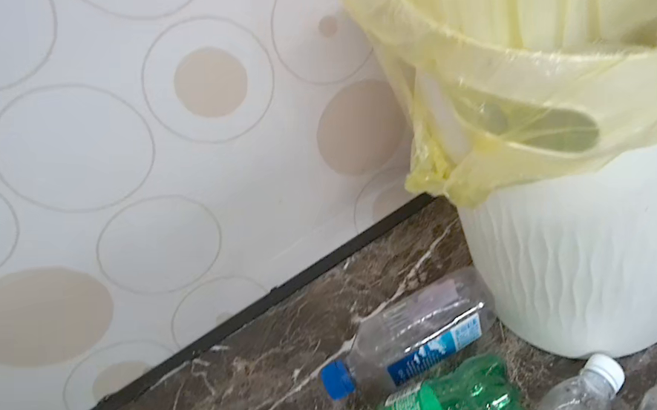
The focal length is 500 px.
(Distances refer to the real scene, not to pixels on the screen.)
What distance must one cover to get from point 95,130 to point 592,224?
384 millimetres

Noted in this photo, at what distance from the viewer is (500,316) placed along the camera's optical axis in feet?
1.435

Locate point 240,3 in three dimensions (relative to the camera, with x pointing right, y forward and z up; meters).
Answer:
(-0.062, 0.445, 0.150)

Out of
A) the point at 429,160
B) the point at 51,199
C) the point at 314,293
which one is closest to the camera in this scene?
the point at 429,160

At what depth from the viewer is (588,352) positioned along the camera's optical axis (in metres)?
0.385

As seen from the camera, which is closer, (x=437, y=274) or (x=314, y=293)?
(x=437, y=274)

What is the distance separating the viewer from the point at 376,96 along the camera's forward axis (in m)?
0.539

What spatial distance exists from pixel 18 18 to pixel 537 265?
1.239 feet

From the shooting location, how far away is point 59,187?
470 millimetres

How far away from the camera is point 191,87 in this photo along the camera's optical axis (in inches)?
18.38

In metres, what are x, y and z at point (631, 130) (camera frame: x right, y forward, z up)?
(0.137, 0.204, 0.033)

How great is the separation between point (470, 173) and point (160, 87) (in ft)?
0.950

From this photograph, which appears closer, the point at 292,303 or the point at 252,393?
the point at 252,393

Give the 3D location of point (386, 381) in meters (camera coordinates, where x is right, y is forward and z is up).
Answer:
(0.052, 0.424, -0.143)

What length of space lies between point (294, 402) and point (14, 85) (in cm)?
31.0

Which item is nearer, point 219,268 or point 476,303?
point 476,303

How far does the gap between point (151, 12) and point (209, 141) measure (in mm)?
110

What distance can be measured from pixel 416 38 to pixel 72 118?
29.9 cm

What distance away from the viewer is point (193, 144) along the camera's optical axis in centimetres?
49.3

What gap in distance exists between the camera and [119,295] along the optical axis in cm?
54.3

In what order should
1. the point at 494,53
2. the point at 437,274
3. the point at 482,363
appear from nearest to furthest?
the point at 494,53, the point at 482,363, the point at 437,274

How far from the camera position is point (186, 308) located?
58.0 cm

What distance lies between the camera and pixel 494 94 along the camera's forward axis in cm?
23.2
